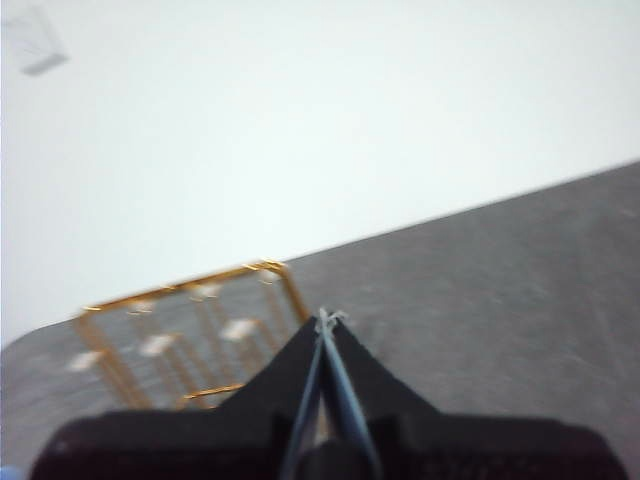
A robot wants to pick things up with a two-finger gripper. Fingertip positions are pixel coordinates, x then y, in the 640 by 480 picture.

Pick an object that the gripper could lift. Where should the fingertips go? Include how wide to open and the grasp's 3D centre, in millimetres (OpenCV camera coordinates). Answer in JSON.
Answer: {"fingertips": [[227, 369], [278, 341]], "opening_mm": 45, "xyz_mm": [-60, 94, 365]}

